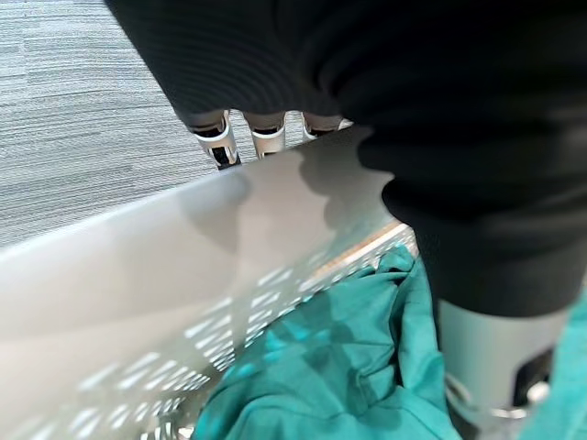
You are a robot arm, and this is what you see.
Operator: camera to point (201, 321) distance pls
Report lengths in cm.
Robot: roughly 7.9 cm
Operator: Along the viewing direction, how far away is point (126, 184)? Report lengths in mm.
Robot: roughly 587 mm
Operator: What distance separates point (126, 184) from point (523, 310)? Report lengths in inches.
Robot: roughly 26.5 in
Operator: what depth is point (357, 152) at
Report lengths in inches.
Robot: roughly 2.8 in
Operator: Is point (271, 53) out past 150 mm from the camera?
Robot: no
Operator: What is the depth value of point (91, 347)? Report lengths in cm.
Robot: roughly 6.5 cm
